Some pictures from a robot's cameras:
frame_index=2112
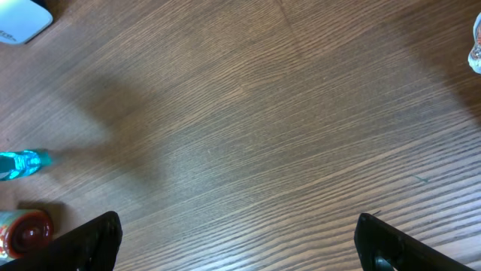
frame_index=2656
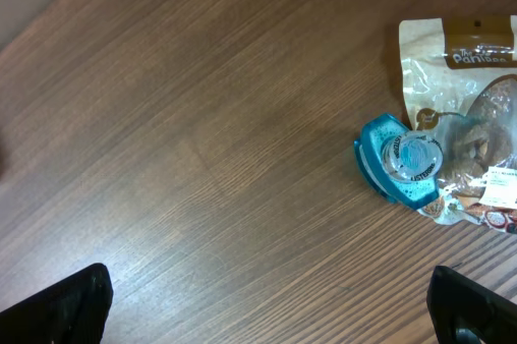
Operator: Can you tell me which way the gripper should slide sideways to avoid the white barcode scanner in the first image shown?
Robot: Right.
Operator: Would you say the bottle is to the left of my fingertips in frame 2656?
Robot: No.
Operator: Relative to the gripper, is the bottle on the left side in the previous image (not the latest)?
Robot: Yes.
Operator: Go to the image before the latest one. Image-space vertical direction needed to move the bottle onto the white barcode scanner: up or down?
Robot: Up.
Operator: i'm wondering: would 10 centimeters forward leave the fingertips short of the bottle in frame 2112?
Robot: Yes.
